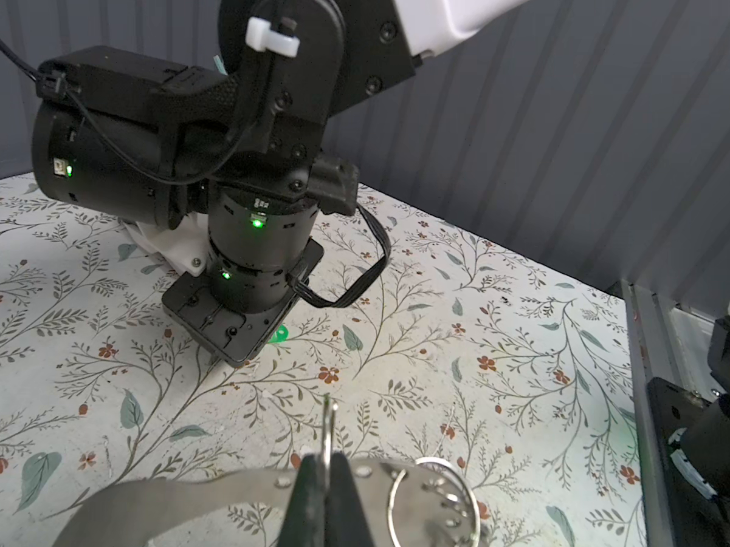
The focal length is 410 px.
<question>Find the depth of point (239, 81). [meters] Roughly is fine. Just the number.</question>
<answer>0.15</answer>
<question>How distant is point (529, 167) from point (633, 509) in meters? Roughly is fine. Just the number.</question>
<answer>0.42</answer>
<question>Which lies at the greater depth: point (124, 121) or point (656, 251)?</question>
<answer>point (656, 251)</answer>
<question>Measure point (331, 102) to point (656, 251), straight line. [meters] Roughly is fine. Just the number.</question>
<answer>0.61</answer>
